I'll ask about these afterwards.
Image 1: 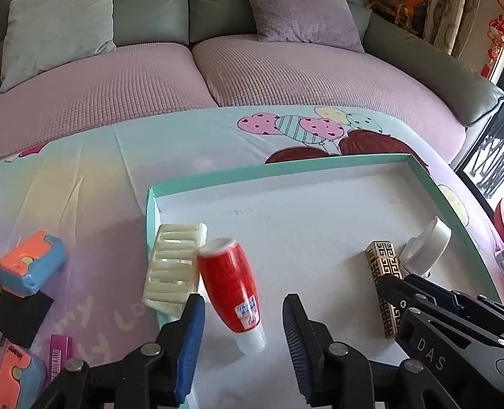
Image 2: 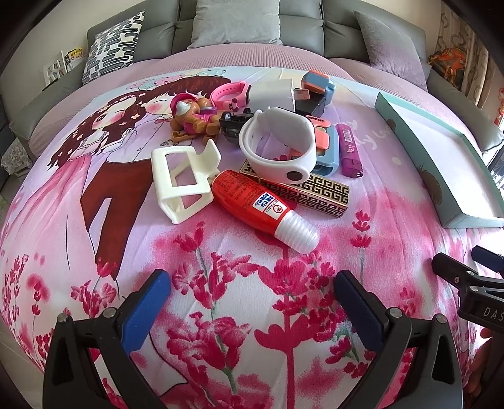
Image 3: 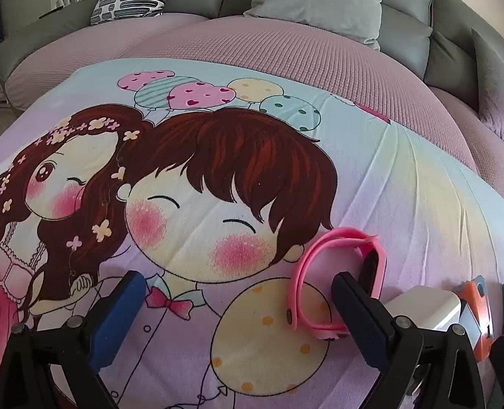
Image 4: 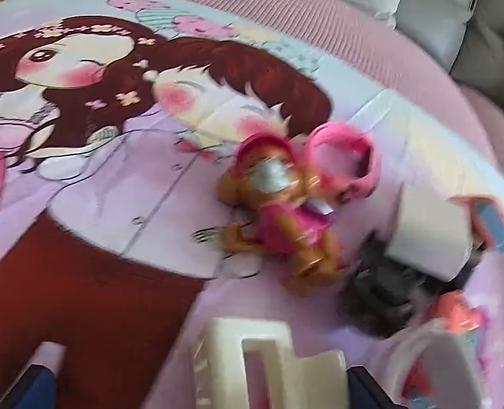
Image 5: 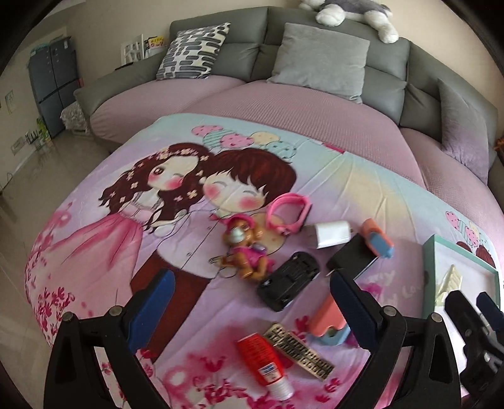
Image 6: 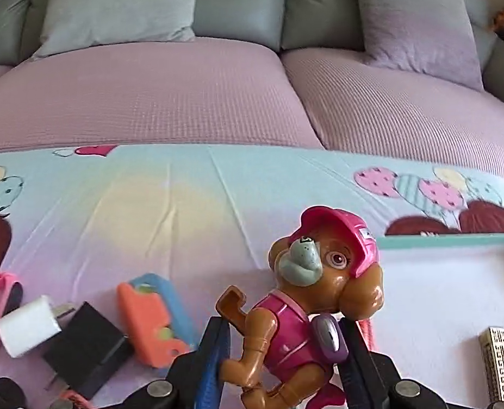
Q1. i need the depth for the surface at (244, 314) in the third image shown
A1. 0.104 meters

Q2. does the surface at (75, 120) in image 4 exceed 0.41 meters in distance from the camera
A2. no

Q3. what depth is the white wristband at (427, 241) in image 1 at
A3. 0.174 meters

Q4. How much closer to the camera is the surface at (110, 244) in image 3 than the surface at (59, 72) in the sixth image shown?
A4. 0.439 meters

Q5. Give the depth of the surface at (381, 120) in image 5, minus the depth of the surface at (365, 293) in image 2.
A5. 0.460 meters

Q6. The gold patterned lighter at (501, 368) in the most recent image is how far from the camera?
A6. 0.175 meters

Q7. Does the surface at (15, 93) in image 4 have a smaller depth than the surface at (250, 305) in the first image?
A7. no

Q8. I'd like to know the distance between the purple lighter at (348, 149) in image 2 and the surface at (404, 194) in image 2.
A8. 0.071 meters

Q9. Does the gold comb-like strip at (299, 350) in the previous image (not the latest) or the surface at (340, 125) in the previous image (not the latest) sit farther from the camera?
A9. the surface at (340, 125) in the previous image (not the latest)

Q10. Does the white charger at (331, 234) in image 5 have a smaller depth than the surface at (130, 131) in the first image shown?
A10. yes

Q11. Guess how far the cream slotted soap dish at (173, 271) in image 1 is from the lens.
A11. 0.134 meters

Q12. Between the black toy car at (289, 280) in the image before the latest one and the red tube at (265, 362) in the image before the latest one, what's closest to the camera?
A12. the red tube

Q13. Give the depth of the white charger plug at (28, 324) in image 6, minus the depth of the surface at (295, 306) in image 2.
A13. 0.072 meters

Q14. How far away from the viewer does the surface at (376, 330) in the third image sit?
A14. 0.066 meters

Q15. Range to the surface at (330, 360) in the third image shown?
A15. 0.094 meters

